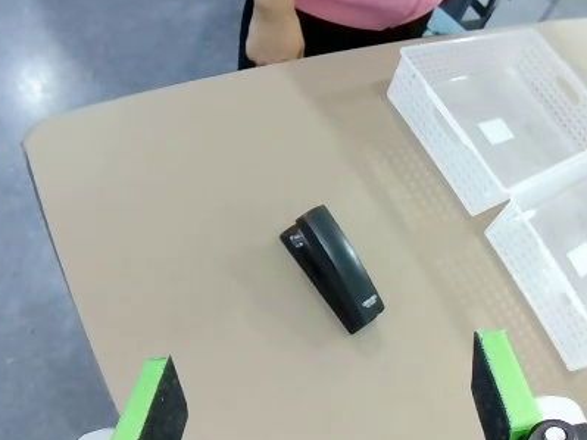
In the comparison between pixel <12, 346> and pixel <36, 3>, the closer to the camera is pixel <12, 346>.
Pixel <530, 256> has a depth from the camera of 0.532m.
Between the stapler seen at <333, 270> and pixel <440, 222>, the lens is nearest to the stapler seen at <333, 270>.
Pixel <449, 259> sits 0.563m from the camera.
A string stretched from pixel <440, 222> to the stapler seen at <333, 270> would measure 0.180m.
